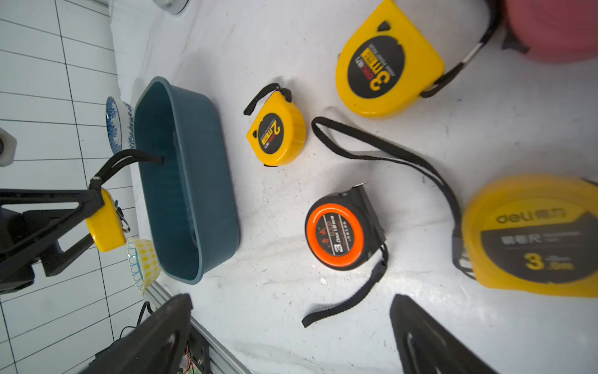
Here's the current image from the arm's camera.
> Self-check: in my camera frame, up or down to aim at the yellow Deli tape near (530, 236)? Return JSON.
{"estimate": "up"}
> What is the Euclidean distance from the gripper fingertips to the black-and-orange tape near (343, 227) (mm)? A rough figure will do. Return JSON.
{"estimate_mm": 72}
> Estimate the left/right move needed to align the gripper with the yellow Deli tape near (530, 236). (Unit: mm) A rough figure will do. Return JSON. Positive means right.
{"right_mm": 112}
